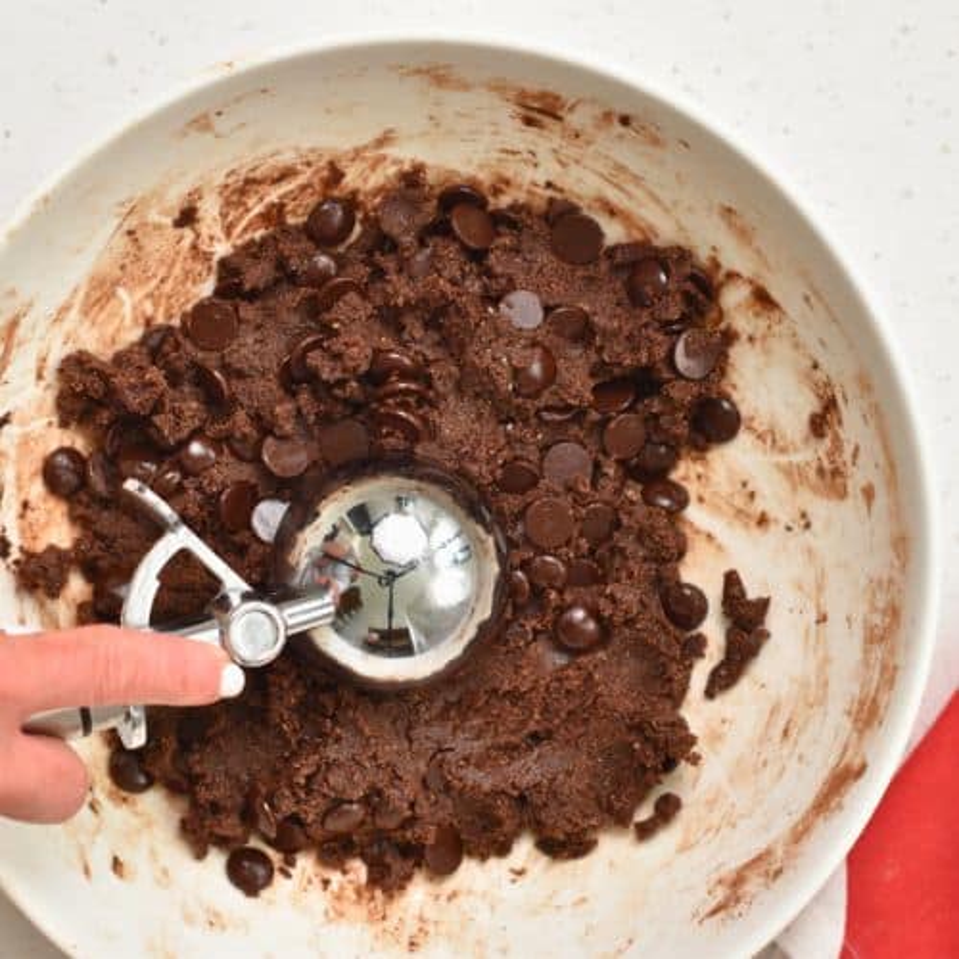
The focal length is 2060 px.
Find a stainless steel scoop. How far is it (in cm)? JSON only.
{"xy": [340, 584], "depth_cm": 48.2}
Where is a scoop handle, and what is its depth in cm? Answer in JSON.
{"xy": [200, 631], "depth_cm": 43.3}
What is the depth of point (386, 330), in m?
0.493
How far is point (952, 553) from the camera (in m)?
0.510
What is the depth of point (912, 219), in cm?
50.7
